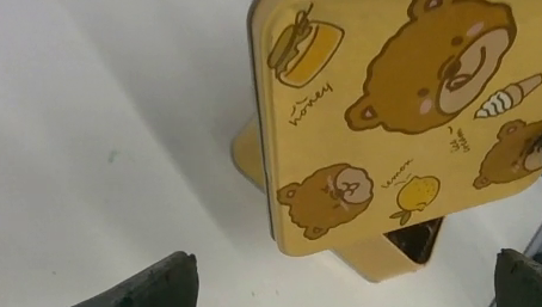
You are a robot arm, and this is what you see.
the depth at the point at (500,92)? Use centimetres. About 24.0 centimetres.
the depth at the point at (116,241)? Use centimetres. About 34.7 centimetres.
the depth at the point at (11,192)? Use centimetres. About 32.9 centimetres.
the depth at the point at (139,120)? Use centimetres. About 39.2 centimetres.
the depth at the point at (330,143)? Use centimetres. About 23.9 centimetres.
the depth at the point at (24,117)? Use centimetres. About 35.2 centimetres.
